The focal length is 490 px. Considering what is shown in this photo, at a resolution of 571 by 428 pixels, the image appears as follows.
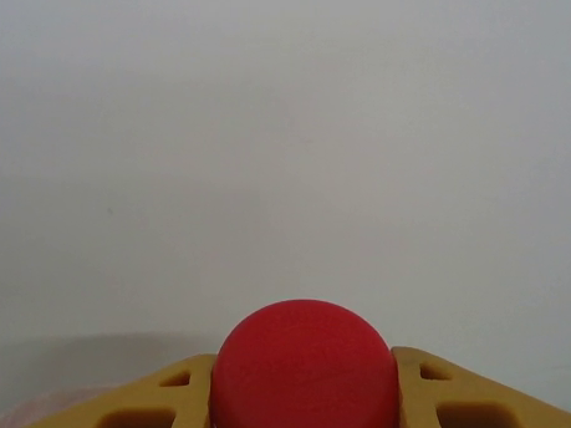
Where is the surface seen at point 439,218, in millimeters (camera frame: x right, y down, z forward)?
(154, 4, 486)

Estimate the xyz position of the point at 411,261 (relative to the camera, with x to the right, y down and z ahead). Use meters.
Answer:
(0.131, 0.050, 0.509)

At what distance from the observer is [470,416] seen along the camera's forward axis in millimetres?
71

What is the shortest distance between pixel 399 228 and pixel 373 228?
2.8cm

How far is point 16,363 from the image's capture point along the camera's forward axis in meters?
0.487

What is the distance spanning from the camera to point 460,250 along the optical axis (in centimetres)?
51.4

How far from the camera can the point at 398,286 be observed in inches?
20.61

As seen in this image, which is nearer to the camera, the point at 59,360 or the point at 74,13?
the point at 74,13

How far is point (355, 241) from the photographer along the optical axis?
482 millimetres

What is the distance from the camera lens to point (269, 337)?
0.084 metres

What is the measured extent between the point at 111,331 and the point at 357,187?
0.913 ft

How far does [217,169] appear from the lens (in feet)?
1.374

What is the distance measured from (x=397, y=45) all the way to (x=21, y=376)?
1.561 ft

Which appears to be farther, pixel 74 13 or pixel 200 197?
pixel 200 197

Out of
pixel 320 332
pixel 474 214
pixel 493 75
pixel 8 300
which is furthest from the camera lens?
pixel 474 214

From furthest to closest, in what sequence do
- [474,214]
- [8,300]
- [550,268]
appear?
[550,268]
[474,214]
[8,300]

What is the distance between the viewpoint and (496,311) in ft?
1.882

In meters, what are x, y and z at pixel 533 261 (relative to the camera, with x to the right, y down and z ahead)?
(0.277, 0.053, 0.541)

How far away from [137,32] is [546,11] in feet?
1.085

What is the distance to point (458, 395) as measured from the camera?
0.073 metres

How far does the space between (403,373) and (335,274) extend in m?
0.421

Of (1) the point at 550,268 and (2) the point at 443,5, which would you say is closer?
(2) the point at 443,5

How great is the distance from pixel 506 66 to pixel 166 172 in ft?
1.005
